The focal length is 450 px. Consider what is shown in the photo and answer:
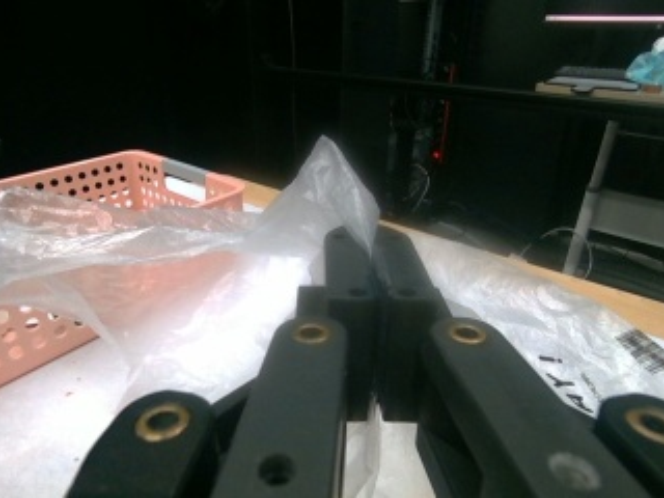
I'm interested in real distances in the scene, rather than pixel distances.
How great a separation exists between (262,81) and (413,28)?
903 millimetres

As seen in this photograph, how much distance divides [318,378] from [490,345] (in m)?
0.03

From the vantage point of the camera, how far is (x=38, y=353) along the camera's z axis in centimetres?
31.9

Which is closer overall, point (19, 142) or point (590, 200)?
point (19, 142)

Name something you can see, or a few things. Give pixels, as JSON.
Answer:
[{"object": "crumpled clear plastic bag", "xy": [146, 258]}]

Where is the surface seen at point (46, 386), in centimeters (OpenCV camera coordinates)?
(-19.7, 9.5, 30.8)

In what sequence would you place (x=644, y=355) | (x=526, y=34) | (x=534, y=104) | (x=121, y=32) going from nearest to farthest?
(x=644, y=355) → (x=534, y=104) → (x=121, y=32) → (x=526, y=34)

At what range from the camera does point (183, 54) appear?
4.648 feet

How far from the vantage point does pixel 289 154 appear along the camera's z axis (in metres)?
1.56

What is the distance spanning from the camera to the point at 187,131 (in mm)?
1495

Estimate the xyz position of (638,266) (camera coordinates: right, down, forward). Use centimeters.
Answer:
(115.8, 6.7, 170.8)

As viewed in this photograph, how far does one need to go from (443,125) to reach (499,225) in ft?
1.62

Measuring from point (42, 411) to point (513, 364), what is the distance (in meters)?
0.32

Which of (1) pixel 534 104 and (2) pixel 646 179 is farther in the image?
(2) pixel 646 179

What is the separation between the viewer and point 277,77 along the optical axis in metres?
1.37

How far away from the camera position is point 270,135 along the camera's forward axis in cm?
146.1

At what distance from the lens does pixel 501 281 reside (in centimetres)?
42.0

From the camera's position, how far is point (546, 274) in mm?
471
